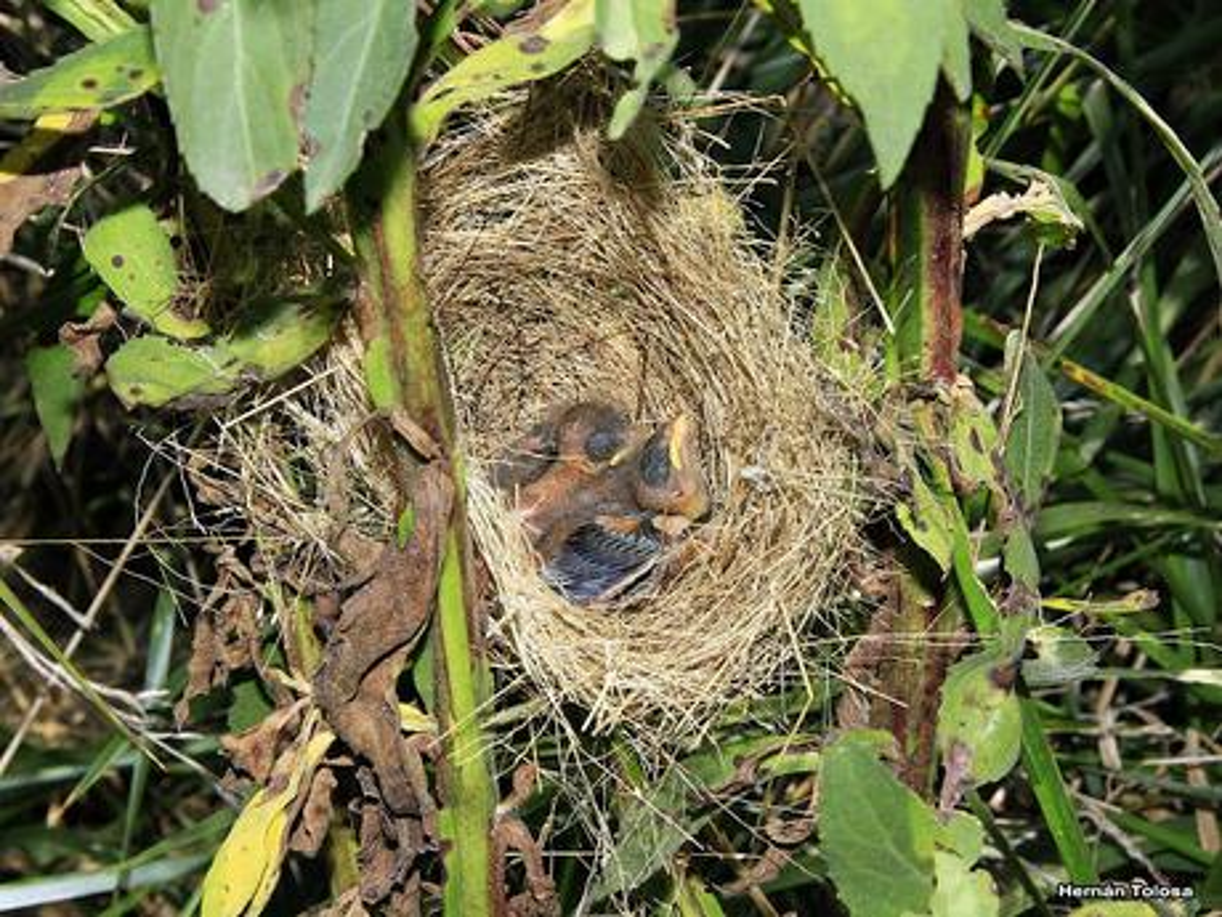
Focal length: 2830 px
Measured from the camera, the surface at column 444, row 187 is 22 inches away.
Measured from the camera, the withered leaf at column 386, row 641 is 20 inches away.
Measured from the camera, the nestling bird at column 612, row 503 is 27 inches away.
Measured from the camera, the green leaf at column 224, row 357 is 20 inches away.
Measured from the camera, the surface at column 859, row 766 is 19 inches away.
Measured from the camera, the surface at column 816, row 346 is 22 inches away.
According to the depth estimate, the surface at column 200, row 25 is 17 inches from the camera.
